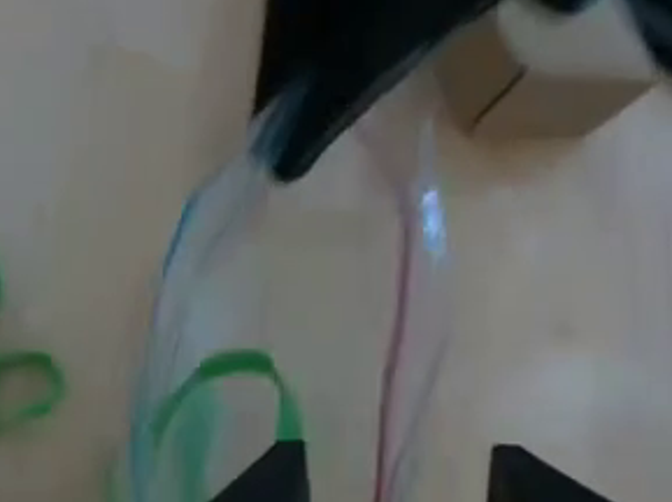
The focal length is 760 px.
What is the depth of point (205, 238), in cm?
30.1
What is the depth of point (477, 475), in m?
0.319
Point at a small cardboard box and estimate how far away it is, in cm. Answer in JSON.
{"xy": [540, 70], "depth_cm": 36.0}
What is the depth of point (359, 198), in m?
0.347
